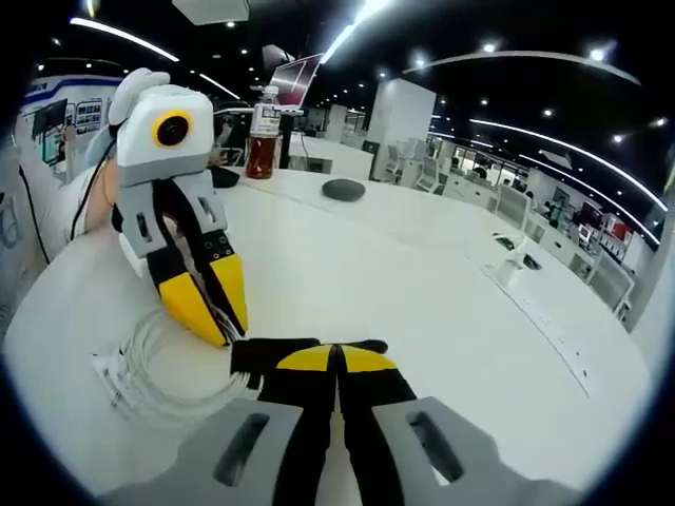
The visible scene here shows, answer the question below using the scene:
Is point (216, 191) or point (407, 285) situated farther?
point (216, 191)

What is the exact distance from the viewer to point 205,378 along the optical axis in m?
0.091

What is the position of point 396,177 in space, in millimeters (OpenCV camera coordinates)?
(1123, -1376, 3925)

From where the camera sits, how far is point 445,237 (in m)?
0.360

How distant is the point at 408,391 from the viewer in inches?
2.60

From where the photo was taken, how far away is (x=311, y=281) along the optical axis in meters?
0.188

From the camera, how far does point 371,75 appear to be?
3803mm

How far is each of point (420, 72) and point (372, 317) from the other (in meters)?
4.870

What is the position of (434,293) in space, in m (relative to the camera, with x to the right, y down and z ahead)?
(0.098, 0.043, 0.206)

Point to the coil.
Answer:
[158,374]

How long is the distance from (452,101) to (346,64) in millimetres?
2529

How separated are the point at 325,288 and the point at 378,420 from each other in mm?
138

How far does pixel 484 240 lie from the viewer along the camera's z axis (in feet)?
1.330

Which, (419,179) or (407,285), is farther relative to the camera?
(419,179)

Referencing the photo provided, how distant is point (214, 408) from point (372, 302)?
14.1 centimetres

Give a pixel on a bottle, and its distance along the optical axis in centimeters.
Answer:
[264,137], 41.3 centimeters

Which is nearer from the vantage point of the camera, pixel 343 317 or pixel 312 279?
pixel 343 317

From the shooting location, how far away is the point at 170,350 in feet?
0.318

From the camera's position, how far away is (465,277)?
24.6cm
